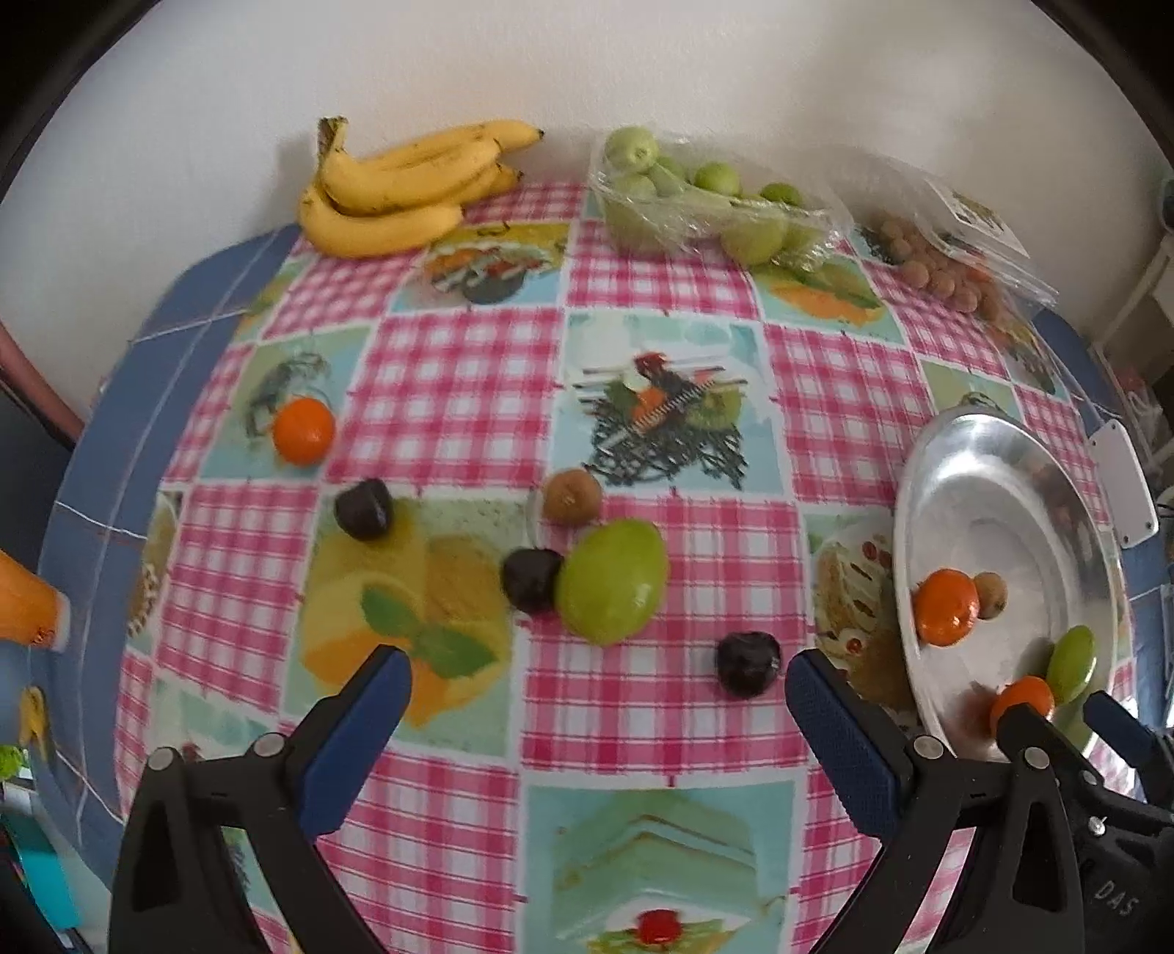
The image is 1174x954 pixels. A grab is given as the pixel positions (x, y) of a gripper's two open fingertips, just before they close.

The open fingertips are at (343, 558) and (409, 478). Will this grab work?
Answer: Yes

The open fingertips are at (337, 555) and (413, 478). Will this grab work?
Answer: Yes

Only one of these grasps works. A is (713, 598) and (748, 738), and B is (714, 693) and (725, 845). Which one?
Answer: A

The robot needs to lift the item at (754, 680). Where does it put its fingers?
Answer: [[729, 611], [752, 721]]

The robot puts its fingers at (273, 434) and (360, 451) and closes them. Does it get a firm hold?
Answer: Yes

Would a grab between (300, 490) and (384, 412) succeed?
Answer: No

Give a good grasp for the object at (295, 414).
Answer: [[274, 478], [351, 404]]

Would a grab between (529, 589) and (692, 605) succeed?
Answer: Yes

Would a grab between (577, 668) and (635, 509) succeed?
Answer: Yes

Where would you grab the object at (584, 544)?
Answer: [[539, 579], [685, 597]]

